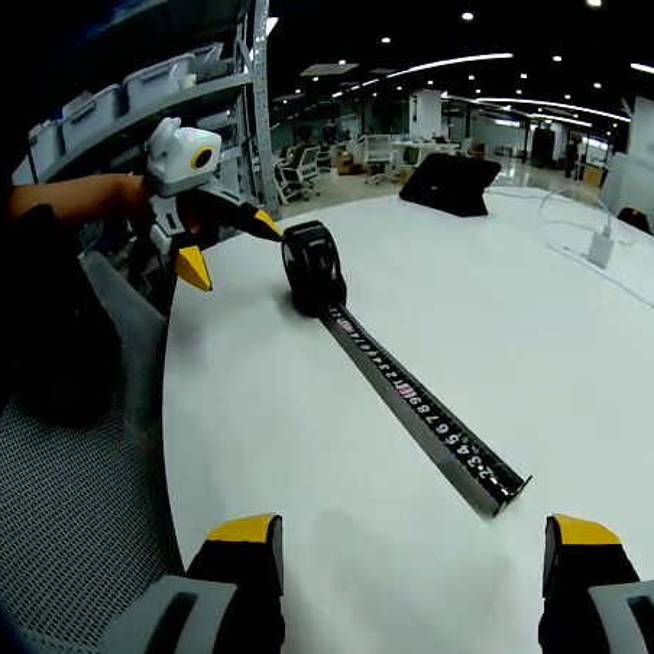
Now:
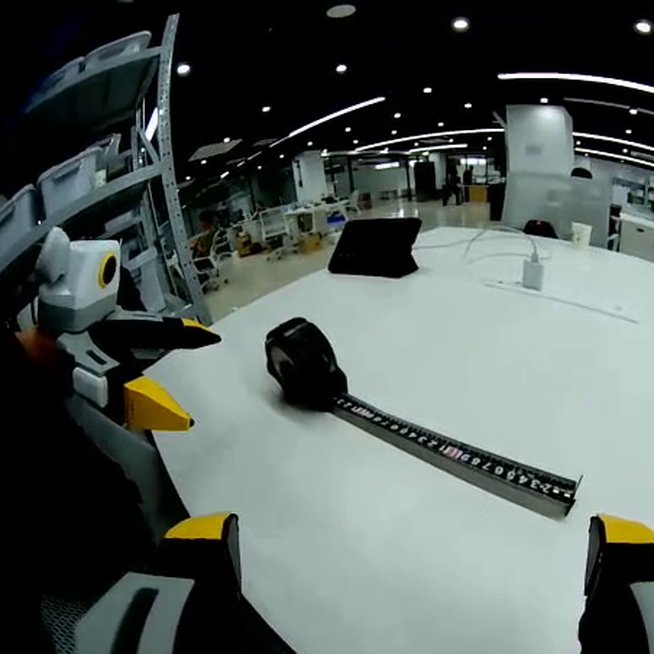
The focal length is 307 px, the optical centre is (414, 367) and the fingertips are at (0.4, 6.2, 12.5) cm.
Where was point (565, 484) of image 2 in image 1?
[508, 478]
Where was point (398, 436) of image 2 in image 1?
[365, 356]
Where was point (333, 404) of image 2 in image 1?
[325, 311]
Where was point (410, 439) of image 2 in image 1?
[374, 363]
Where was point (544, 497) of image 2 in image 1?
[476, 481]
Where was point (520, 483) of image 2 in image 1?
[456, 453]
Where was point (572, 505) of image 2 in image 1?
[503, 506]
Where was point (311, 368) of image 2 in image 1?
[311, 270]
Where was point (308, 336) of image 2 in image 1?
[316, 239]
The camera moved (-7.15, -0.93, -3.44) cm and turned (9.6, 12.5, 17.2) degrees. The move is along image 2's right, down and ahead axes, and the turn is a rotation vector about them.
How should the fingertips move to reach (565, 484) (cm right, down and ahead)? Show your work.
In image 1: (508, 478)
Lens distortion: too large to triangulate
Depth ≈ 19.5 cm
Right of the camera ≈ 11.1 cm
Down from the camera ≈ 8.6 cm
From the fingertips = (right, down, depth) − fingertips = (11.1, 8.6, 19.5) − (0.4, 6.2, 12.5) = (10.7, 2.4, 7.0) cm
Between the fingers? no
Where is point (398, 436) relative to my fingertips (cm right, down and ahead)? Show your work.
In image 1: (365, 356)
Lens distortion: small
Corrected for the turn = (365, 356) rotated by (-9.6, -12.5, -17.2) degrees = (299, 435)
Disparity in x = 299 − 398 = -99 px
Pixels from centre = 299 − 414 = -115 px
Depth = (focal length × move right − pixels from centre × move ahead) ÷ disparity = (307 × (-7.15) − (-115) × (-3.44)) ÷ (-99) = (-2195.05 − 395.6) ÷ (-99) = -2590.65 ÷ (-99) = 26.2 cm
Right of the camera = (x − centre x) × depth ÷ focal length = (398 − 414) × 26.2 ÷ 307 = -1.4 cm
Down from the camera = (y − centre y) × depth ÷ focal length = (436 − 367) × 26.2 ÷ 307 = 5.9 cm
From the fingertips = (right, down, depth) − fingertips = (-1.4, 5.9, 26.2) − (0.4, 6.2, 12.5) = (-1.8, -0.3, 13.7) cm
Between the fingers? no
